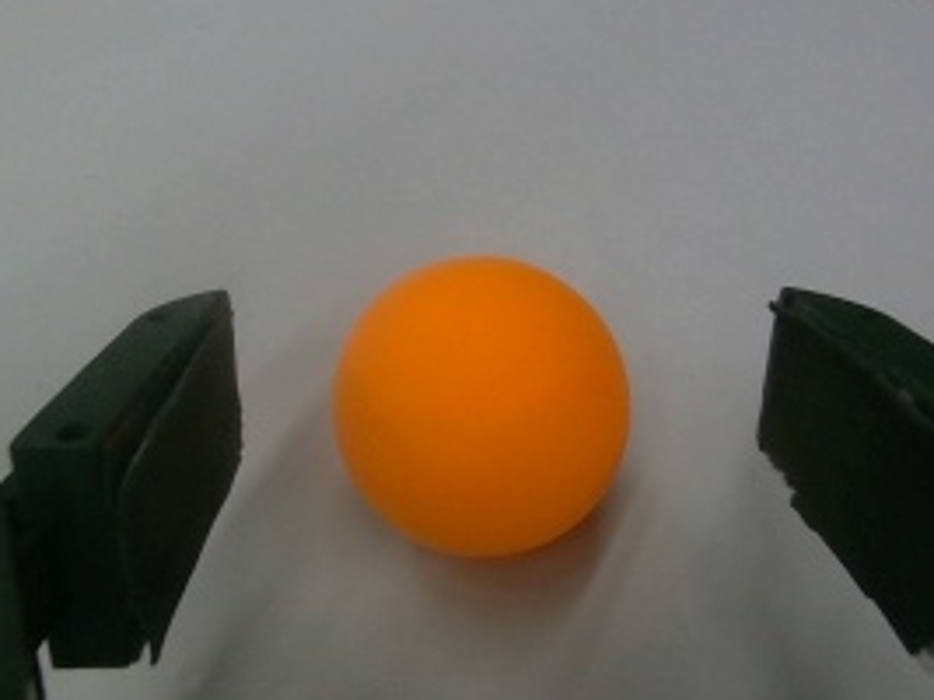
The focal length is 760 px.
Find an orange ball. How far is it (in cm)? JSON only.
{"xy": [480, 404], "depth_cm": 8.7}
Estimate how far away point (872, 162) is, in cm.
17.3
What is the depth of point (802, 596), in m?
0.111
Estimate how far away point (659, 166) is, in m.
0.168
